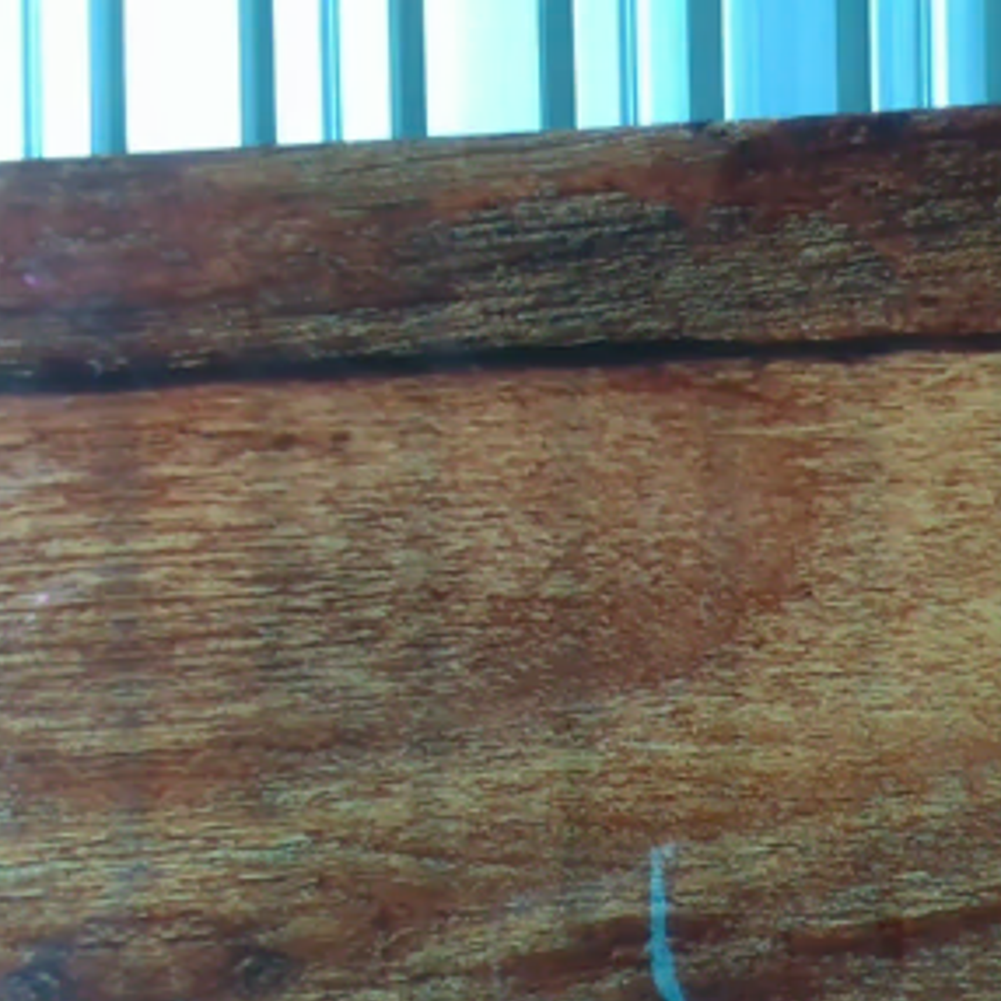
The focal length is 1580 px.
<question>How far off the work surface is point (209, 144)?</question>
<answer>Its height is 0.0 cm.</answer>
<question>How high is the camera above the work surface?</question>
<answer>The camera is at 42.4 cm.</answer>
